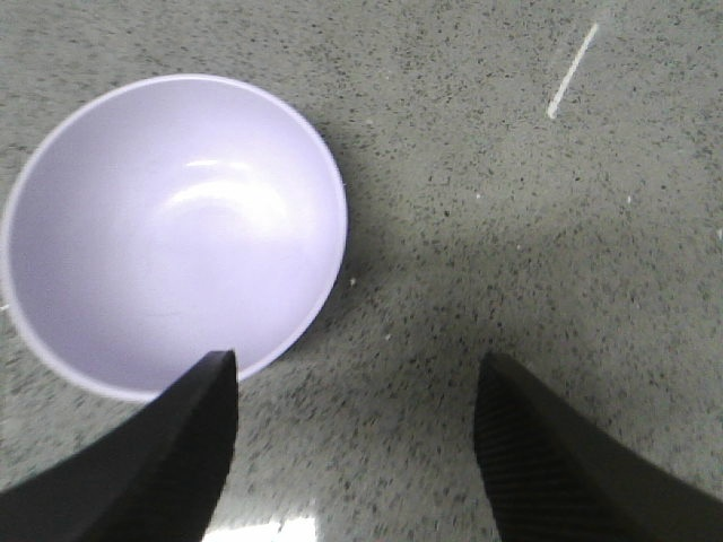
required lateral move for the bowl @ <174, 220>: left
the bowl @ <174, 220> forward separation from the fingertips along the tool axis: 15.8 centimetres
